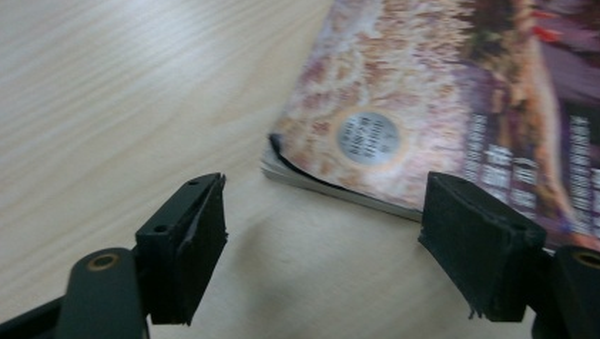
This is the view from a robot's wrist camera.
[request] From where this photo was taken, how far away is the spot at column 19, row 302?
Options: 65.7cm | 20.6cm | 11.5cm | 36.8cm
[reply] 11.5cm
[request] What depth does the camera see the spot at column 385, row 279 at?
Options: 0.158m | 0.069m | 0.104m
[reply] 0.104m
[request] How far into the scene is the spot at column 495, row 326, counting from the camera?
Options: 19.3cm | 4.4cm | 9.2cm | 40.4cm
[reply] 9.2cm
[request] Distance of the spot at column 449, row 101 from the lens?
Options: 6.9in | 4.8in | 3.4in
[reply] 4.8in
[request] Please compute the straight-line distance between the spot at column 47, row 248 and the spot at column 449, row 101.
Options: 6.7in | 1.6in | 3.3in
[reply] 6.7in
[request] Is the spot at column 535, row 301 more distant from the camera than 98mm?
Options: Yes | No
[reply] No
